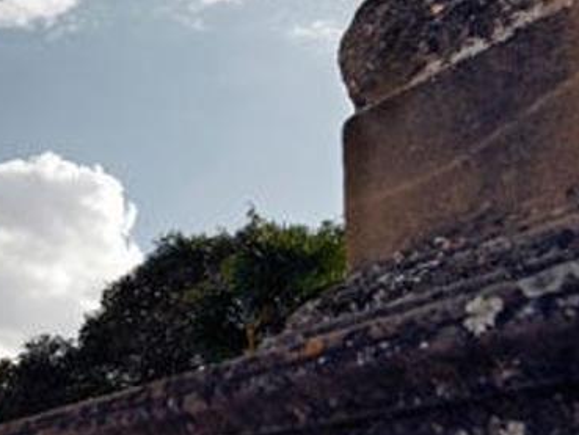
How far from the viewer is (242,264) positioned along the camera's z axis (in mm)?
17464

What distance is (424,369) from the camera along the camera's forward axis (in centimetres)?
104

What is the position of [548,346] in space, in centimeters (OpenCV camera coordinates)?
(27, 14, 96)

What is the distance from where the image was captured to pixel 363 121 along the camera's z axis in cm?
204

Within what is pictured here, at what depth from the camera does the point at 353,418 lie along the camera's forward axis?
1128 millimetres

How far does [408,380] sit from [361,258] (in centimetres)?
84

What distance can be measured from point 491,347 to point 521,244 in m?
0.60

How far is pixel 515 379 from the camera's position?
0.99m

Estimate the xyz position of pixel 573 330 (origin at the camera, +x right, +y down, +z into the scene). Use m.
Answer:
(0.29, 0.12, 0.94)

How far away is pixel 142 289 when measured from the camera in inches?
914

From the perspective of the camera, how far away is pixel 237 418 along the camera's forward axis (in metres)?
1.22

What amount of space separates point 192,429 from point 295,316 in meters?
0.62

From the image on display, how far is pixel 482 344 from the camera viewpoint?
39.3 inches

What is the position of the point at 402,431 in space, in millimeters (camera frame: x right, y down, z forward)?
(134, 274, 1088)

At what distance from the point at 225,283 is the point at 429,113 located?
679 inches

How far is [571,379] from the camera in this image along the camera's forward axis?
38.0 inches

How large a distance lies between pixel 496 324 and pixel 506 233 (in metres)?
0.68

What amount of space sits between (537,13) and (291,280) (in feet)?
51.3
